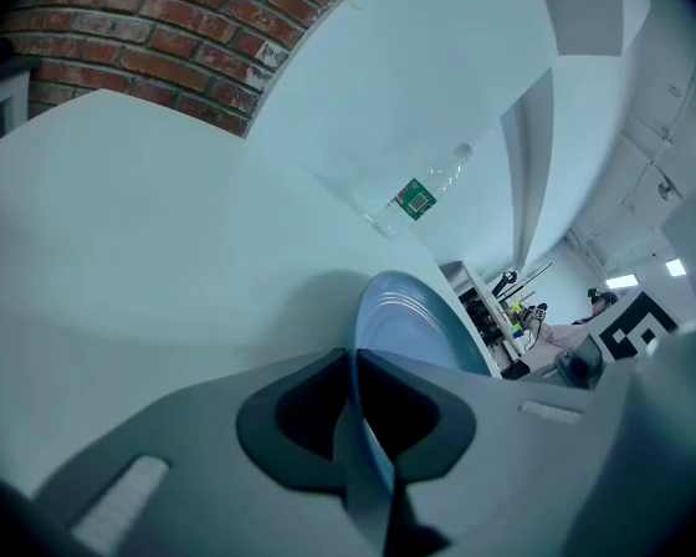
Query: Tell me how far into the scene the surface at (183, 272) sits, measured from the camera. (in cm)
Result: About 9cm from the camera.
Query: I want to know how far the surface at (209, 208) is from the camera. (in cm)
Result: 12cm from the camera.
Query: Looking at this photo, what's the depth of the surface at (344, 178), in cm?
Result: Looks like 35cm.
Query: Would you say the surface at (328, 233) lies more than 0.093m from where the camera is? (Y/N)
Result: Y
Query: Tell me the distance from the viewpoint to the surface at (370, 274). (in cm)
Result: 24cm.
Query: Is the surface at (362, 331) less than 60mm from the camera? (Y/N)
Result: N
